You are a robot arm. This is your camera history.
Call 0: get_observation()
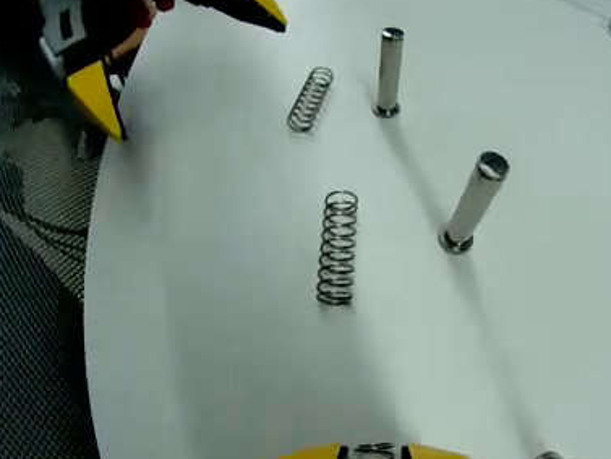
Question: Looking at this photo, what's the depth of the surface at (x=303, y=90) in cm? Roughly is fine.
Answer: Approximately 21 cm.

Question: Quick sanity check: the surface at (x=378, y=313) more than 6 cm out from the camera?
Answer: Yep

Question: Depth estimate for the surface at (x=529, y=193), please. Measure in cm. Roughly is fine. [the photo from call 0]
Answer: I'd estimate 16 cm.

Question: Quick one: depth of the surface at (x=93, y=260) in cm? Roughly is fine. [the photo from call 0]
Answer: Around 18 cm.

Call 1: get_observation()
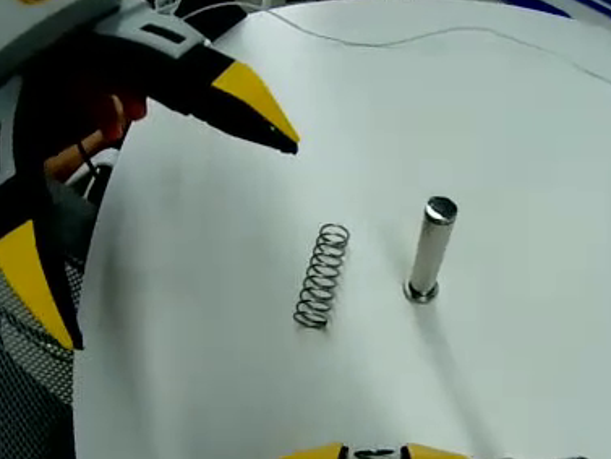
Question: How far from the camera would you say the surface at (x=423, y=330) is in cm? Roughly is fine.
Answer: Approximately 14 cm.

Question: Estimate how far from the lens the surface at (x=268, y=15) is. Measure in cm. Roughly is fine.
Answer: Around 53 cm.

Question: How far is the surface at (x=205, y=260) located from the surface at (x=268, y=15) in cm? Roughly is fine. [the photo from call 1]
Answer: My estimate is 54 cm.

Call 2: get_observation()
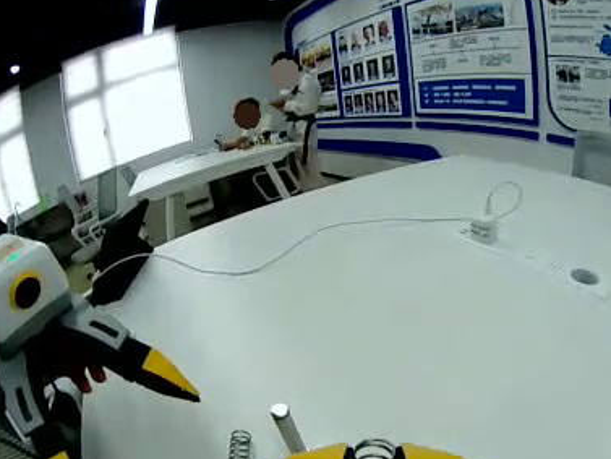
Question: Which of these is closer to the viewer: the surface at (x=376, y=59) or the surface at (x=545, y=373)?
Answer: That's the surface at (x=545, y=373).

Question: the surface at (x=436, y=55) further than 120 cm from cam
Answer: Yep

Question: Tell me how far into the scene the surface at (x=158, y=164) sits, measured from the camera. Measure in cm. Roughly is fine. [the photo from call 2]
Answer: Looks like 419 cm.

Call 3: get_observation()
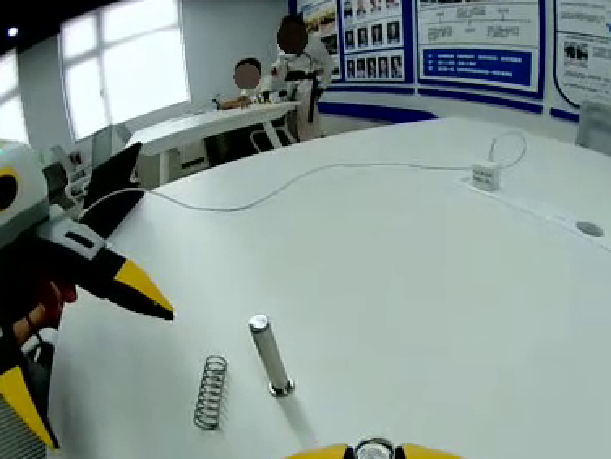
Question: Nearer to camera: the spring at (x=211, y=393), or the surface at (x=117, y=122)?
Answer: Going with the spring at (x=211, y=393).

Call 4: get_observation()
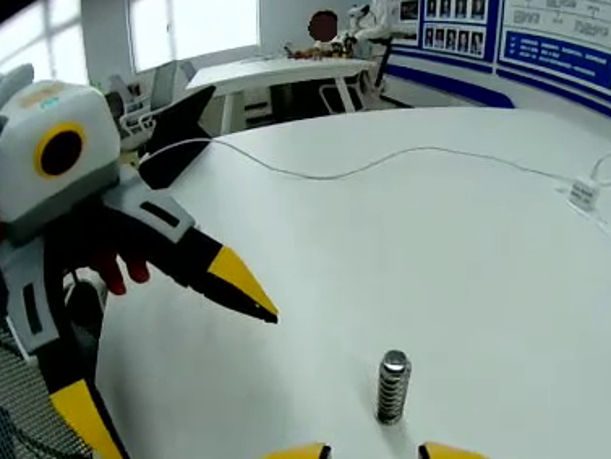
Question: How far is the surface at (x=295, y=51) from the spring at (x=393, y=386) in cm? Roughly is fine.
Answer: About 311 cm.

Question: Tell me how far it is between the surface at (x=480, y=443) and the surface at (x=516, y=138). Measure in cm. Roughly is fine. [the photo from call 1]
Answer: About 22 cm, straight-line.

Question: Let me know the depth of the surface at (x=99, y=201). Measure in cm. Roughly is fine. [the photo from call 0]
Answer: It's about 20 cm away.

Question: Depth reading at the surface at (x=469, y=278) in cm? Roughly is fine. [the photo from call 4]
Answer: It's roughly 27 cm from the lens.

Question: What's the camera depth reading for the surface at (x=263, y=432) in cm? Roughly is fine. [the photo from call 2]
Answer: It's 24 cm away.

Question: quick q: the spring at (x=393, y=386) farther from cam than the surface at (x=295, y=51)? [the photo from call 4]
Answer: Nope

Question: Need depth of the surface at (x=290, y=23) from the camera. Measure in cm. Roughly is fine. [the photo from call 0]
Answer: Estimated at 28 cm.

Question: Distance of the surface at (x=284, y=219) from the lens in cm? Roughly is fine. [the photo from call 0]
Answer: Roughly 17 cm from the viewpoint.

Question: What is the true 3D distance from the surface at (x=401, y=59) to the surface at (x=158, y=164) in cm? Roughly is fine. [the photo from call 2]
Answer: 317 cm or so.

